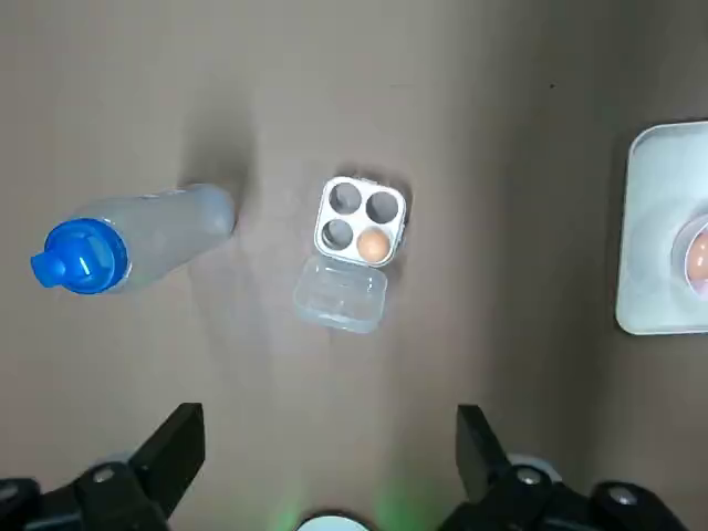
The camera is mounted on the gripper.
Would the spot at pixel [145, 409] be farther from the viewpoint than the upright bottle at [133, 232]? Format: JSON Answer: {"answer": true}
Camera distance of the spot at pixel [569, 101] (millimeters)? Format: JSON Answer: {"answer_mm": 508}
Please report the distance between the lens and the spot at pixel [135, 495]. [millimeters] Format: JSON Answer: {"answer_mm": 87}
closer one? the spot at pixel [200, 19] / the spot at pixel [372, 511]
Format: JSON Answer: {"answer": "spot at pixel [200, 19]"}
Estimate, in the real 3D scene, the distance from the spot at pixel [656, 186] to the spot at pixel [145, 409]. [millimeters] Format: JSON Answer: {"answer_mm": 780}
